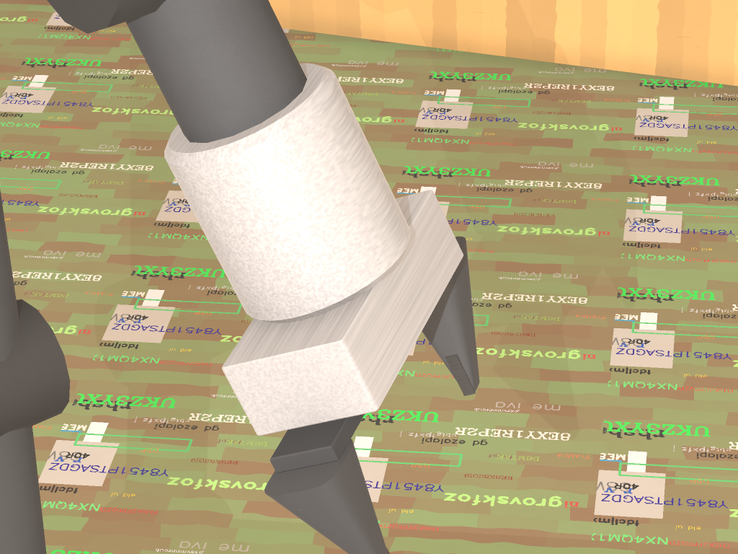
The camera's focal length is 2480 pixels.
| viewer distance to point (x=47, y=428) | 274 centimeters |
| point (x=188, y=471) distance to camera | 266 centimeters |
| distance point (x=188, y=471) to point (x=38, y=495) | 149 centimeters |
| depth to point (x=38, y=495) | 117 centimeters |
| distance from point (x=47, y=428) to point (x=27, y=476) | 160 centimeters |
